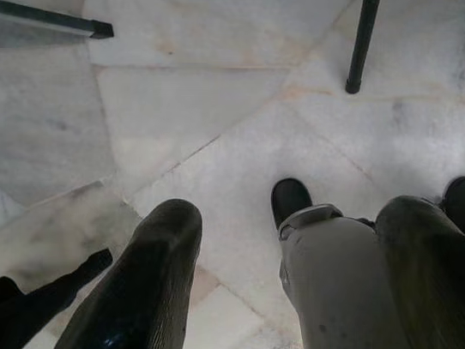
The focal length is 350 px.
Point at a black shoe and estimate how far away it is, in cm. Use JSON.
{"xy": [292, 198], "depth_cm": 56.7}
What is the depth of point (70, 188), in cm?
61.3
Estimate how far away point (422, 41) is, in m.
0.552
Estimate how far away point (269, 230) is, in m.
0.603
